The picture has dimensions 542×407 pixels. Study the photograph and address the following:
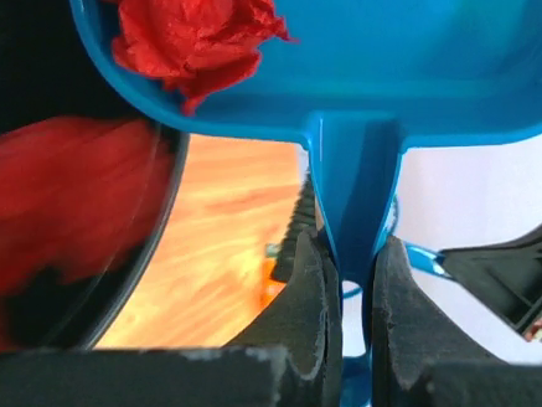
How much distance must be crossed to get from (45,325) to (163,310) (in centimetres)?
44.1

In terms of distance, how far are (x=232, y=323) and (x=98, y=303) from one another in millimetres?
557

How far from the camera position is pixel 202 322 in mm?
654

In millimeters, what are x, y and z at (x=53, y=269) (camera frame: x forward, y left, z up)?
(184, 67, -21)

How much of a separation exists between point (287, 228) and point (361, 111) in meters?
0.732

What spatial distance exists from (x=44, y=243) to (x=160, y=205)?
0.039m

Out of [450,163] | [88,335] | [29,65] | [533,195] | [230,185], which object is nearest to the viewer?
[88,335]

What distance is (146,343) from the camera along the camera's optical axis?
22.77 inches

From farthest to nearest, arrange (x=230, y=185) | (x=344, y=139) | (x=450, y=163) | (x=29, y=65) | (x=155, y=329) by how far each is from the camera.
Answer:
(x=450, y=163) → (x=230, y=185) → (x=155, y=329) → (x=29, y=65) → (x=344, y=139)

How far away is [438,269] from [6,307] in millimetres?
324

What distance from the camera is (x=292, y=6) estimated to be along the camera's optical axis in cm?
12.6

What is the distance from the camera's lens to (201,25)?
0.121m

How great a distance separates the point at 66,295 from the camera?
0.175 m

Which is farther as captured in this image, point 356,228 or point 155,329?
point 155,329

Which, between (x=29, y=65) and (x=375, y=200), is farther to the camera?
(x=29, y=65)

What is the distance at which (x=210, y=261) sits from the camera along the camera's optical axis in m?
0.672

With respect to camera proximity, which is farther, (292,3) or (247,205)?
(247,205)

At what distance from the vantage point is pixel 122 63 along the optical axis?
119 millimetres

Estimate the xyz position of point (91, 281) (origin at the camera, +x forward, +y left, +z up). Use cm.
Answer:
(17.8, 5.4, -2.4)

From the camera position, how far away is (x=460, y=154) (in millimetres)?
828

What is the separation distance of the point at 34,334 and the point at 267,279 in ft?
2.062

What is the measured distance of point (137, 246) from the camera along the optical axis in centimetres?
18.3

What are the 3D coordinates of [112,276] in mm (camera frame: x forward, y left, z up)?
(177, 48, -22)
